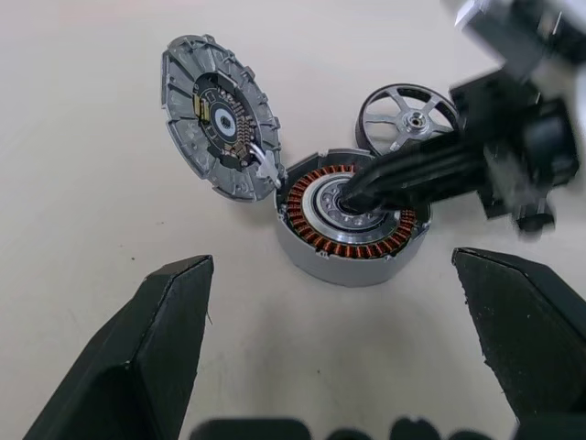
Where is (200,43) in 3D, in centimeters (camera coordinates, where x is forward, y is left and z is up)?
(18.2, 4.7, 9.3)

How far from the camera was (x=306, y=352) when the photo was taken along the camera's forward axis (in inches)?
6.95

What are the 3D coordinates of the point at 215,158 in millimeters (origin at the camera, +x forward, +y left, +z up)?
(173, 37, 32)

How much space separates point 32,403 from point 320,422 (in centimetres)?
12.8

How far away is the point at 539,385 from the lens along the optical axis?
70mm

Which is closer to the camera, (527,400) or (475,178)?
(527,400)

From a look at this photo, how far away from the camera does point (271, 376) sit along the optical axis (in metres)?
0.169

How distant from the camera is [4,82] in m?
0.312

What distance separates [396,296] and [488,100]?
0.108 m

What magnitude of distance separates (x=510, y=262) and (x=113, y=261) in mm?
194

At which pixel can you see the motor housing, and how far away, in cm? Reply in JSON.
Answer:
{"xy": [352, 242], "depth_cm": 19.3}

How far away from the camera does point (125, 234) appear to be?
0.702 feet

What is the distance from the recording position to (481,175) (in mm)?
164

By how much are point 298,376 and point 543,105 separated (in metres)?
0.152

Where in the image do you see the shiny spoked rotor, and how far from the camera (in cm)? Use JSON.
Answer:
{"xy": [407, 114], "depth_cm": 26.2}

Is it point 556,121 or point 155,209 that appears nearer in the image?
point 556,121

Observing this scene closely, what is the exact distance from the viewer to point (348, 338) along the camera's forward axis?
18.2cm

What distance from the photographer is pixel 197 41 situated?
0.590ft

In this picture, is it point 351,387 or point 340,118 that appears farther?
point 340,118
